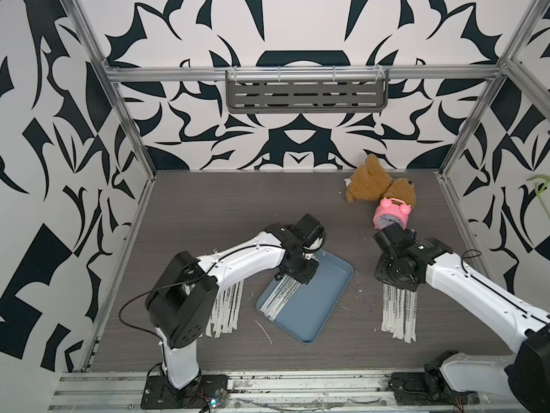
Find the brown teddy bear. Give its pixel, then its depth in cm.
(371, 181), 107.6 cm
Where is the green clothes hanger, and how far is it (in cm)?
(535, 180), 81.6 cm
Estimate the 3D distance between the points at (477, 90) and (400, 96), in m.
0.241
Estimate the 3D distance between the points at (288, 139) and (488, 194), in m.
0.698
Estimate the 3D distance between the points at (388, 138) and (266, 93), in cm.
48.2
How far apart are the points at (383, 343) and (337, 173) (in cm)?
65.9
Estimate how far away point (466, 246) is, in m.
1.037
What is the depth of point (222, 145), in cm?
117.9
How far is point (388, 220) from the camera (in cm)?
102.3
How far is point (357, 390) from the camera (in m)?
0.772
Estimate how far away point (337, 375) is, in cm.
78.8
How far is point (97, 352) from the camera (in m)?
0.824
